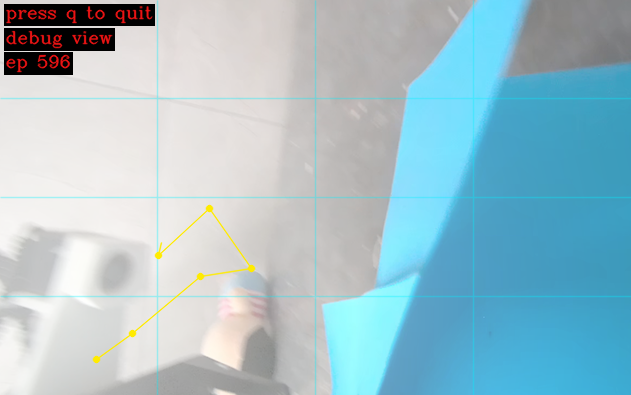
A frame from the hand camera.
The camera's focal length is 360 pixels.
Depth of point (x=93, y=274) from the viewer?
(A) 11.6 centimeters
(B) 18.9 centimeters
B
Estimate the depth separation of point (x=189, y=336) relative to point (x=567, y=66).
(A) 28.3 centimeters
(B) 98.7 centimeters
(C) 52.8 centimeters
C
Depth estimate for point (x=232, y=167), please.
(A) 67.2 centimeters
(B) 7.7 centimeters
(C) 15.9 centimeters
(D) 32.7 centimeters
A
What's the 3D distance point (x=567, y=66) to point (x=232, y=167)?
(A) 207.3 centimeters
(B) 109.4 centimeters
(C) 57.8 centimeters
C
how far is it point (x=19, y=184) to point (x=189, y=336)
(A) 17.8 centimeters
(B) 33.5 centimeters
B
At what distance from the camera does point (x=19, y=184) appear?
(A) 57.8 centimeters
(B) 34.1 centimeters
A
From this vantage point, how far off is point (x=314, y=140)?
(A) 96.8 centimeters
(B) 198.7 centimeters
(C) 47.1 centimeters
C
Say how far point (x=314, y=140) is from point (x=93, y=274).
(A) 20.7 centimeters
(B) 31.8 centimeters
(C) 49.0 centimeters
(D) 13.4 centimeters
B
